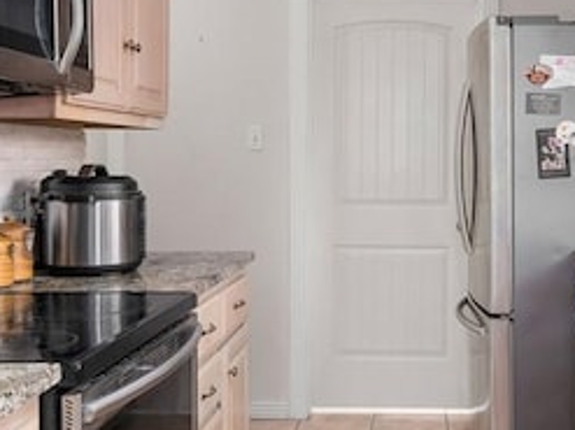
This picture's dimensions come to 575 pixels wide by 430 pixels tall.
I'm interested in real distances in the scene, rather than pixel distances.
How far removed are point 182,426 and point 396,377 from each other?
193 cm

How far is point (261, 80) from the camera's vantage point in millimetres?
3567

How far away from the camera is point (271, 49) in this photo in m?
3.55

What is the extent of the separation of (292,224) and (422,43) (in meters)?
1.03

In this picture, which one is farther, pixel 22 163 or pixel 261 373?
pixel 261 373

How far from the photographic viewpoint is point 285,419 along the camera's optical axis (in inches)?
144

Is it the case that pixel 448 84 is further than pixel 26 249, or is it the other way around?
pixel 448 84

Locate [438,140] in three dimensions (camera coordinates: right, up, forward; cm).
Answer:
(71, 35, 351)

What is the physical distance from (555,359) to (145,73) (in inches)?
65.5

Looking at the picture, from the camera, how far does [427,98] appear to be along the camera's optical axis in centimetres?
351

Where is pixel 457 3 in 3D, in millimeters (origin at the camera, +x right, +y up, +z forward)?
(789, 984, 3451)

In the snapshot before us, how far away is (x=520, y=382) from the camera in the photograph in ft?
8.61

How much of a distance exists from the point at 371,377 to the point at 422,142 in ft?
3.72

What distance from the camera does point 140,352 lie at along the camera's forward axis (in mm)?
1656

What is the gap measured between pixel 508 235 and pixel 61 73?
1505 mm

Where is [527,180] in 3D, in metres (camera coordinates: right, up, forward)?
(0.82, 0.12, 2.54)

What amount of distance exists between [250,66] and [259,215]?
68cm

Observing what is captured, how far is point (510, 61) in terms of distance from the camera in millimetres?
2511

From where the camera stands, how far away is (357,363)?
3688 mm

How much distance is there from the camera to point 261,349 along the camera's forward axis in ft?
12.0

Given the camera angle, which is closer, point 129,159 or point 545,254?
point 545,254
